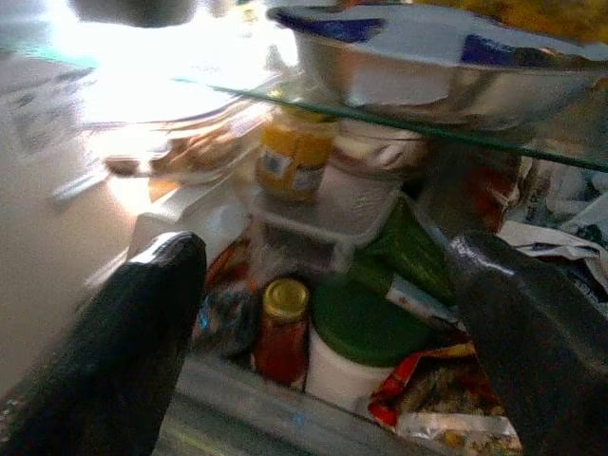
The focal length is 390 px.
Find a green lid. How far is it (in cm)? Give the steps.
Location: (362, 327)
Opposite edges: (312, 297), (409, 353)
Span in pixels = √((409 − 312)² + (353 − 297)²) = 112 px
Real span ≈ 8.8 cm
Depth = focal length × real span ÷ span in pixels = 390 × 8.8 ÷ 112 = 30.6 cm
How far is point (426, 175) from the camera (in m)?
0.38
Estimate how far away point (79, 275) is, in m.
0.38
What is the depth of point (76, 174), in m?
0.34
